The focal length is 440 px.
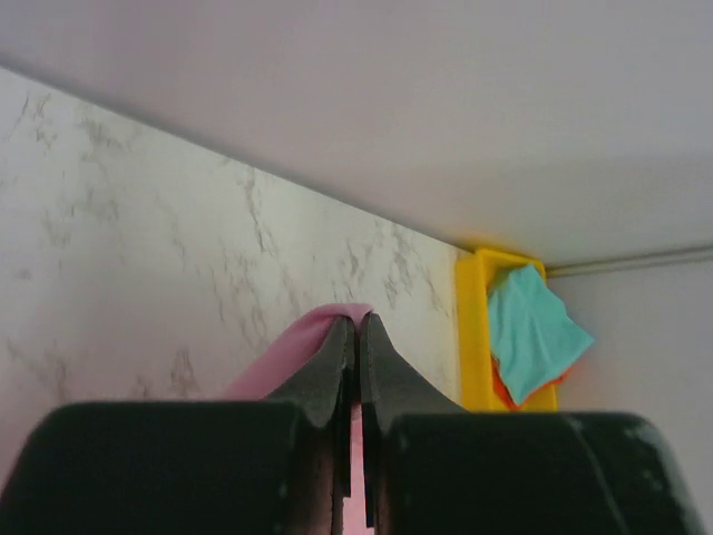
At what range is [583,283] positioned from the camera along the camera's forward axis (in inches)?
34.63

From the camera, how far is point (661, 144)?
448 mm

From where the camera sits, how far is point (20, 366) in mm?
351

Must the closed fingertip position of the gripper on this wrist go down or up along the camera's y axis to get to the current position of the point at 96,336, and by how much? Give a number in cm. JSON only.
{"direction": "down", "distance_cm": 4.2}

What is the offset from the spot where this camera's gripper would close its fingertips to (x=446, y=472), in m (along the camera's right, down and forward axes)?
(0.008, -0.002, -0.114)

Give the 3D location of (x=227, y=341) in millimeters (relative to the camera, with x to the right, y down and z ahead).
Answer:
(-147, 79, 475)

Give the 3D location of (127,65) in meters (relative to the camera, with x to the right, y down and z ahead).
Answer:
(-0.201, -0.174, 0.369)

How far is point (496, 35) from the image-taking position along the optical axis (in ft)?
1.043

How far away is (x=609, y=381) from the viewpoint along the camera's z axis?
813 mm

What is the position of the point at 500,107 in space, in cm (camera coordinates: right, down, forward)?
(12.8, -14.9, 40.2)

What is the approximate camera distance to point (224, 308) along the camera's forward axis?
0.478 metres

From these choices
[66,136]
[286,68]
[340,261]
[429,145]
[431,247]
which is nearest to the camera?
[286,68]

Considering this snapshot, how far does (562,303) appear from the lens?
859 millimetres

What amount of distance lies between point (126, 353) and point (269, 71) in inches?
11.29

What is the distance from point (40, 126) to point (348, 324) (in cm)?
40.4

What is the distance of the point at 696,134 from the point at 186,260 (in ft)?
1.741

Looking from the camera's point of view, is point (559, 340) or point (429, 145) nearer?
point (429, 145)

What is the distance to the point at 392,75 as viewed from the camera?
367mm

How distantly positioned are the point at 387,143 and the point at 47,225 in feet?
1.088

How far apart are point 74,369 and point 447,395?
40.2 cm

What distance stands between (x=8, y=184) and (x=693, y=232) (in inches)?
34.85

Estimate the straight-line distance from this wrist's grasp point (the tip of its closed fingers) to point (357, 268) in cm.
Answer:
47.3

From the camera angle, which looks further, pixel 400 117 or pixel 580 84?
pixel 400 117

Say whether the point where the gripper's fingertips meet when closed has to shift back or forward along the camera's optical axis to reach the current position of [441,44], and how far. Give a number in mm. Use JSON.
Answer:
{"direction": "forward", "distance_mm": 180}

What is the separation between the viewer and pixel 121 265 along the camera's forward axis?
412mm

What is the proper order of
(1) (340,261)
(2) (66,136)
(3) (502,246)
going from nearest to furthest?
1. (2) (66,136)
2. (1) (340,261)
3. (3) (502,246)
